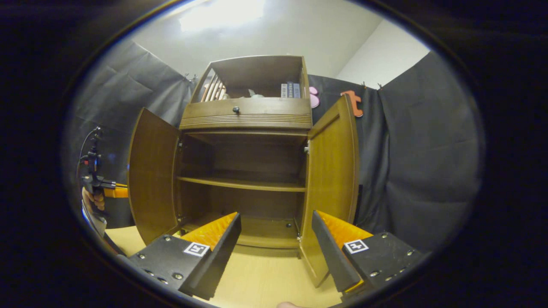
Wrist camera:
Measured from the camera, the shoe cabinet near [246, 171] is 77 cm away.
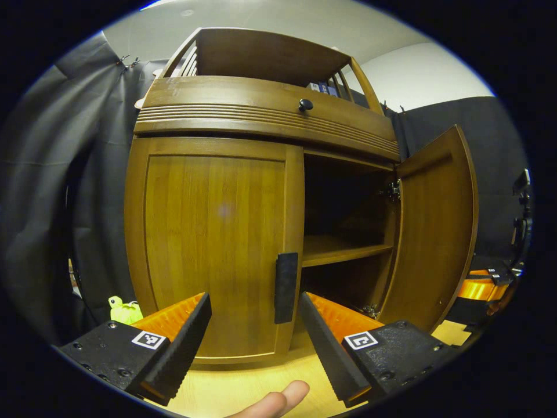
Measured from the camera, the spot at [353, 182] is 55 cm away.
